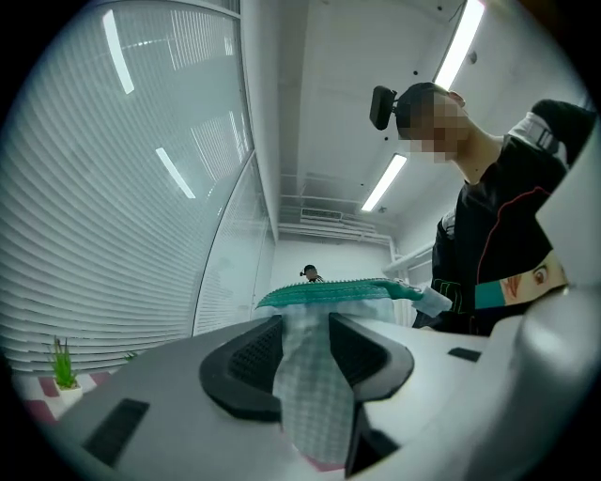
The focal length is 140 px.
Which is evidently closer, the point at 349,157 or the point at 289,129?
the point at 289,129

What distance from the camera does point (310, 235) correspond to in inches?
134.97

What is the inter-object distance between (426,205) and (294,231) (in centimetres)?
296.1

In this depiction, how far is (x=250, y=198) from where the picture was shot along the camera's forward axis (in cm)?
126.0

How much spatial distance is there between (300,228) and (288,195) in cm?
73.6

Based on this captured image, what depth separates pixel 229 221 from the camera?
0.906 m

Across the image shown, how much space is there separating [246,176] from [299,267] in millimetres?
2215

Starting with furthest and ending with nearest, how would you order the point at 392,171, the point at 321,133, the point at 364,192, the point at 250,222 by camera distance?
the point at 364,192, the point at 321,133, the point at 392,171, the point at 250,222

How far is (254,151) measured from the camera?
1.128 m

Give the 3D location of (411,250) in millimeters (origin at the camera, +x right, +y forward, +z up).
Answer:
(2452, 2724, -182)

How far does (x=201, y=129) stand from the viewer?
46.7 cm

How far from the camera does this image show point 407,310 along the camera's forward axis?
8.095 ft

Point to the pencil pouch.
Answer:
[312, 399]

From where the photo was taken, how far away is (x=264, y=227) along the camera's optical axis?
1.918 metres

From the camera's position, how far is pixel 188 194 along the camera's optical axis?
0.497 metres

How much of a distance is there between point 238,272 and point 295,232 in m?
2.083

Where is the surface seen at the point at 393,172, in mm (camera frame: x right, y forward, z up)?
(1261, 1643, 968)

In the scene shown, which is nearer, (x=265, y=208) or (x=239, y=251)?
(x=239, y=251)
